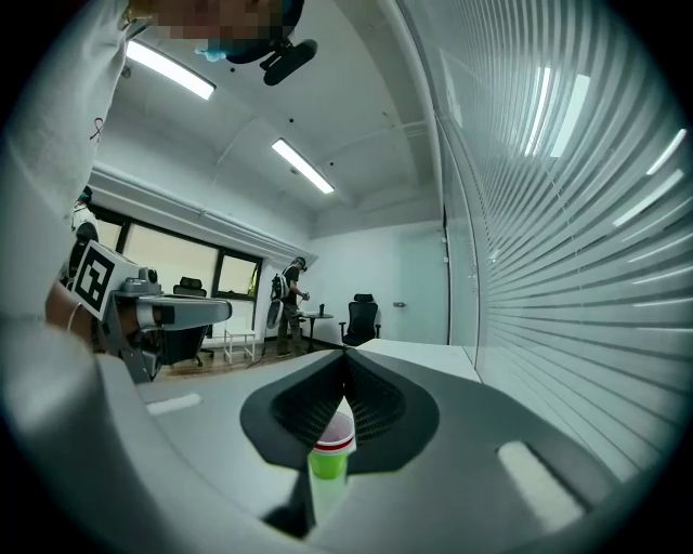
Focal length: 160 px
### Guess how far the spot at [255, 317] is from the lens. Use centimetres.
Relative to the camera, the spot at [255, 317] sits at a depth of 333 cm.

### The spot at [408, 347] and the spot at [339, 195]: which one is nearer to the camera?
Weighing the spot at [408, 347] against the spot at [339, 195] for camera distance, the nearer is the spot at [408, 347].

### How far from the spot at [339, 195] is the spot at [383, 326]? Use centimetres.
The vector from the spot at [383, 326] to the spot at [339, 195] has a length of 282 cm.

### Not the pixel distance, the real one: how far is the spot at [366, 173] from the spot at [408, 347]? Use centimetres.
The 3D distance between the spot at [366, 173] and the spot at [408, 347] comes to 328 cm.

